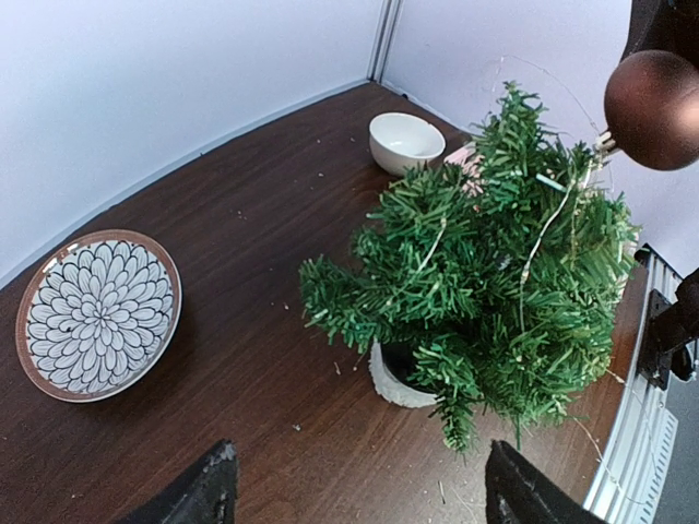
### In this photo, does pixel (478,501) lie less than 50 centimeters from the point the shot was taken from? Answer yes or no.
yes

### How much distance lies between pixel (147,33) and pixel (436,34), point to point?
55.2 centimeters

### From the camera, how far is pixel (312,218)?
47.8 centimeters

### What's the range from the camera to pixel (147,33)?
34.3 centimeters

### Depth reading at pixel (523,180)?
15.7 centimeters

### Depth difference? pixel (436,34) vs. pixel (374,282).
44.3 centimeters

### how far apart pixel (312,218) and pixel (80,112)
34.5 centimeters

